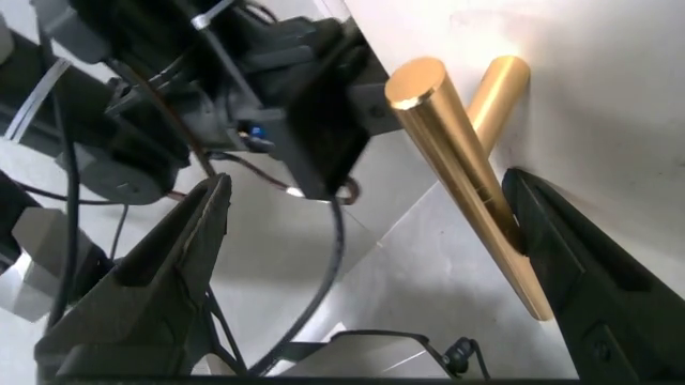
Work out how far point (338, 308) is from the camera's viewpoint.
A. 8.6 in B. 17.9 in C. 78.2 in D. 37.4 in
D

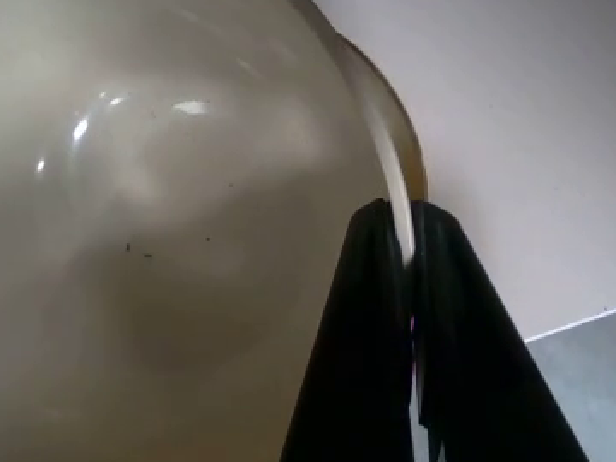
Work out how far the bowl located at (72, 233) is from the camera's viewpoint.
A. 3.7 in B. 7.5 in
B

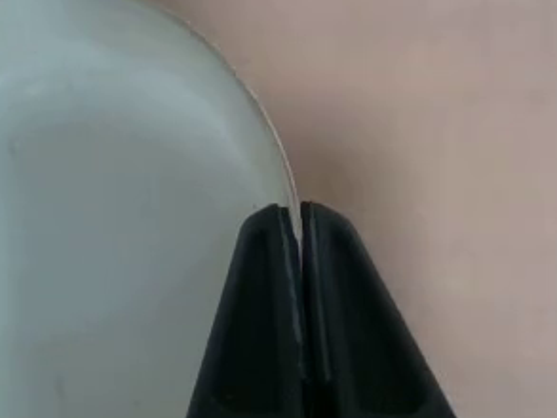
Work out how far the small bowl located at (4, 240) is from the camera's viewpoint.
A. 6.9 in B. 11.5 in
A

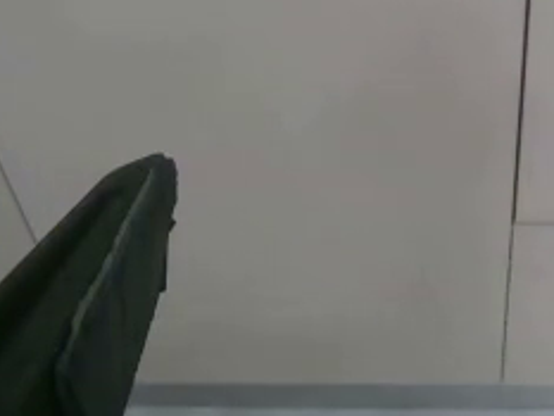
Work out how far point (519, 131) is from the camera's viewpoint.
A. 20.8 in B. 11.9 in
A

